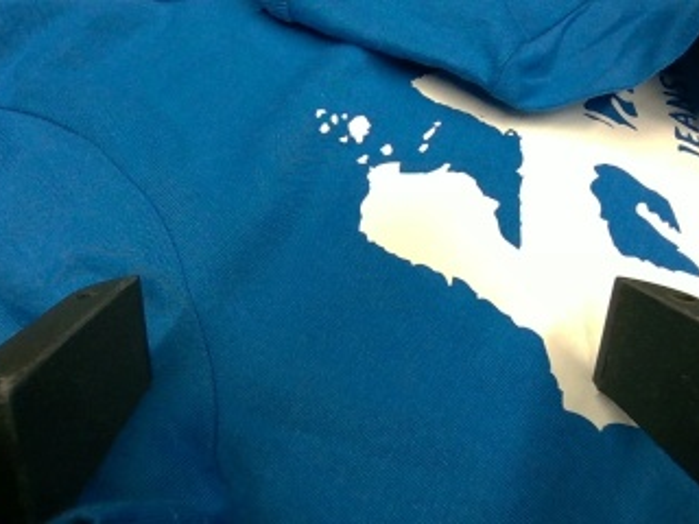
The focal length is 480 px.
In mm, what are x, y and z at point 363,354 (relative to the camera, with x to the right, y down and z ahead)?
(3, 19, 97)

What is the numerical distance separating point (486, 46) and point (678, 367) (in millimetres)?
104

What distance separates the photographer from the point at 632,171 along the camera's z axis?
12.2 centimetres

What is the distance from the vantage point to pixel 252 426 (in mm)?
90

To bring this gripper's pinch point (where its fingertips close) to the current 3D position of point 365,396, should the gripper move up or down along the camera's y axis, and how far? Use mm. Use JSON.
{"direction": "down", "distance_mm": 19}

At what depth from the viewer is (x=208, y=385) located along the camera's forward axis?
0.093 m

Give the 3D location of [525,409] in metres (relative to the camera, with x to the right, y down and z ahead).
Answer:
(0.034, 0.029, 0.094)

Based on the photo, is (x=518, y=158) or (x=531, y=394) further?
(x=518, y=158)

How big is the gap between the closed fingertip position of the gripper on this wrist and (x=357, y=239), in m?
0.014

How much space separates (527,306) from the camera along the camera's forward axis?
0.342ft

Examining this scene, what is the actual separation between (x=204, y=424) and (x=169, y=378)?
0.47 inches

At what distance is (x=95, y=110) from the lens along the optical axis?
0.410 feet

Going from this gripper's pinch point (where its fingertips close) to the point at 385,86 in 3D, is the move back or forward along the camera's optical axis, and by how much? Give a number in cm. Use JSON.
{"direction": "forward", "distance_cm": 2.0}

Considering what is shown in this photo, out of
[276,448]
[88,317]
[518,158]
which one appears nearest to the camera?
[88,317]

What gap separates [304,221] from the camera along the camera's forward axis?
0.112 meters

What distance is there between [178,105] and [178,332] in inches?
2.59

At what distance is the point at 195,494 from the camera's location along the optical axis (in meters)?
0.075

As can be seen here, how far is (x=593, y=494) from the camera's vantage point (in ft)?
0.288

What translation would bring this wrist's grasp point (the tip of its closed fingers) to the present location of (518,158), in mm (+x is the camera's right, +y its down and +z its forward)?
(39, -34, 10)

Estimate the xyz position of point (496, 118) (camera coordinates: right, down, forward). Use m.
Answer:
(0.040, -0.039, 0.130)

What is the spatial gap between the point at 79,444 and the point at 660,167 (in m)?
0.140

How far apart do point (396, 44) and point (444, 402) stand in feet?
0.328

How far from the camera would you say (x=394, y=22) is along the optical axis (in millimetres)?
142

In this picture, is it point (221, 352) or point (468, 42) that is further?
point (468, 42)

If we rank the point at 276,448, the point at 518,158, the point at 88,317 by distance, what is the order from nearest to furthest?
the point at 88,317
the point at 276,448
the point at 518,158
